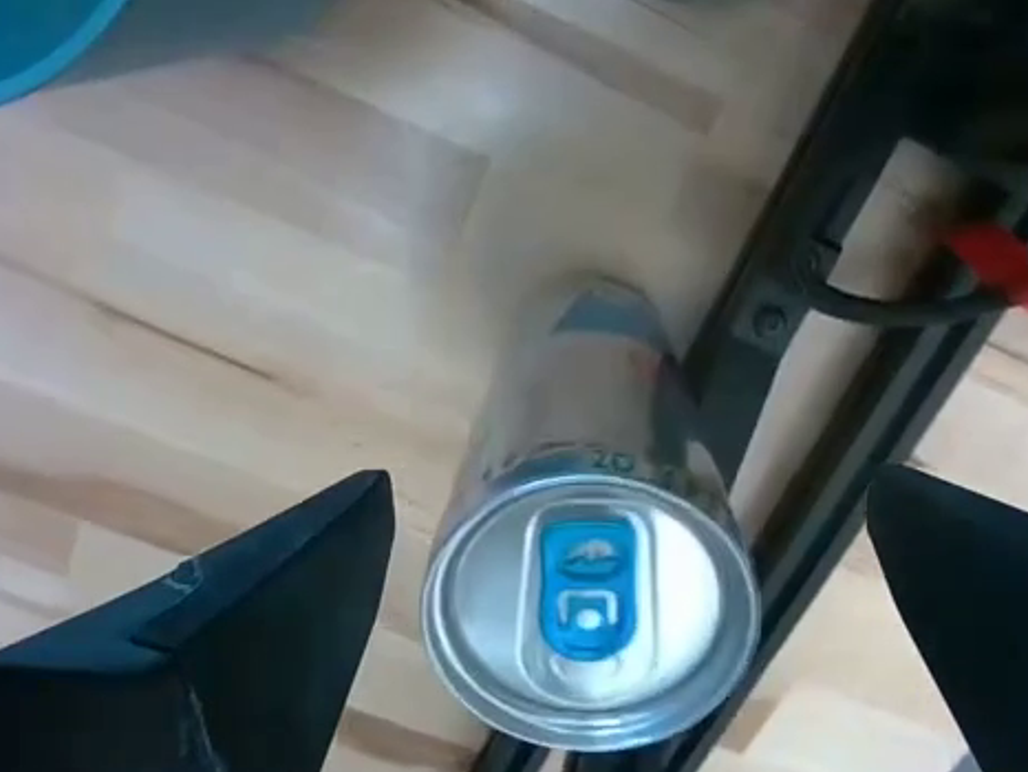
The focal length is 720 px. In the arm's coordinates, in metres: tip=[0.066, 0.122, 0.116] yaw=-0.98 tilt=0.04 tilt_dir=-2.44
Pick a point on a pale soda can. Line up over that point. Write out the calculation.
Pale soda can: at (590, 570)
Going straight down, the gripper lands at: (648, 504)
Offset right in the image ≈ -0.008 m
Offset up in the image ≈ -0.007 m
Image right, in the arm's axes = (cos(yaw), sin(yaw)) = (cos(-0.98), sin(-0.98)) = (0.557, -0.830)
Image up, in the arm's axes = (-sin(yaw), cos(yaw)) = (0.830, 0.557)
Move = offset right * image right + offset up * image up = -0.008 * (0.557, -0.830) + (-0.007) * (0.830, 0.557) = (-0.010, 0.003) m
Target = tip + move = (0.066, 0.122) + (-0.010, 0.003) = (0.056, 0.125) m
Distance to move = sqrt((-0.010)^2 + 0.003^2) = 0.010 m
Lined up before moving (within 0.02 m)? 0.010 < 0.02, so yes
